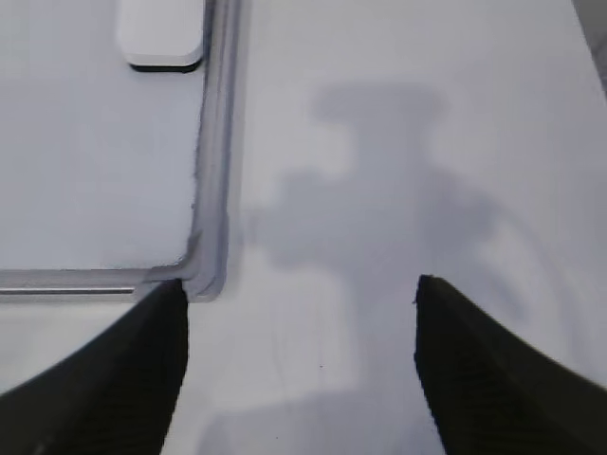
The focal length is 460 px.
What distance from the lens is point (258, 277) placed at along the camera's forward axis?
0.297 metres

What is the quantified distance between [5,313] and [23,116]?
14.3cm

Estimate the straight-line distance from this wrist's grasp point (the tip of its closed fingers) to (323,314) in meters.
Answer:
0.173

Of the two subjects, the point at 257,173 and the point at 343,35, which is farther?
the point at 343,35

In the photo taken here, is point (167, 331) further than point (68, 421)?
Yes

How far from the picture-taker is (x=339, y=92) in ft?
1.206

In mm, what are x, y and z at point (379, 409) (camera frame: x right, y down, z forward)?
(42, 114, 268)

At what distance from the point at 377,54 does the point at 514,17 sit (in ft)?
0.449

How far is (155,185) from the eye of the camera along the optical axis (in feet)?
1.041

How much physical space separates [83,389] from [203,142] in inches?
10.76

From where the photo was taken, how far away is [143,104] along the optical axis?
0.347 metres

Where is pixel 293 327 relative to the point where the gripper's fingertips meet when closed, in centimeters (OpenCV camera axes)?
(-0.6, 4.6, 16.4)

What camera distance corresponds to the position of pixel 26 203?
12.06 inches

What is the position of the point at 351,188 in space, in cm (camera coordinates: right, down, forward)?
(3.2, -1.6, 33.0)

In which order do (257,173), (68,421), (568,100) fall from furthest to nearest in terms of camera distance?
1. (568,100)
2. (257,173)
3. (68,421)

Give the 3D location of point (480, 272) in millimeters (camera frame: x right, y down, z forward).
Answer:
(115, 41, 309)

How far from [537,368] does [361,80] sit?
1.064ft

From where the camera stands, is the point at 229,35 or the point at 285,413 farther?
the point at 229,35

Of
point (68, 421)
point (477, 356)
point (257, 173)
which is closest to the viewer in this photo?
point (68, 421)

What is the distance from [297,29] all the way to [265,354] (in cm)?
26.5

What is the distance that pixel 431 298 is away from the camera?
0.107 metres

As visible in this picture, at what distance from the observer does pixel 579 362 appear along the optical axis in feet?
0.941

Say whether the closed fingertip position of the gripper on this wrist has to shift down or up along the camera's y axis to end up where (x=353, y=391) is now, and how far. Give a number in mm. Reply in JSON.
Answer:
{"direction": "down", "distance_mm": 79}

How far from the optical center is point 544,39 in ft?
1.338

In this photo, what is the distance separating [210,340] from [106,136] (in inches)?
6.46

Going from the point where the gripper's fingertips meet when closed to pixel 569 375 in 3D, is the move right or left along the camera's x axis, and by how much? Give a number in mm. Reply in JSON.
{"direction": "right", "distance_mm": 44}

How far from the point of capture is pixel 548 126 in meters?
0.366
